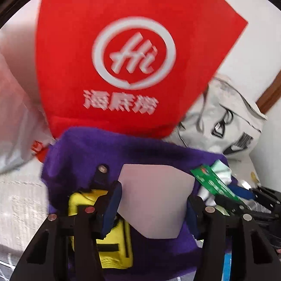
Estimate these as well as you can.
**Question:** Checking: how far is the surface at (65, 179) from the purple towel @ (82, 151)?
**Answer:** about 52 mm

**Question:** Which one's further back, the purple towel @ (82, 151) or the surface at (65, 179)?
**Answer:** the purple towel @ (82, 151)

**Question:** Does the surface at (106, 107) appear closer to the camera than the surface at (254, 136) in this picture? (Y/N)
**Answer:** Y

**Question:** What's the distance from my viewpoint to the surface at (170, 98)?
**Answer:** about 176 mm

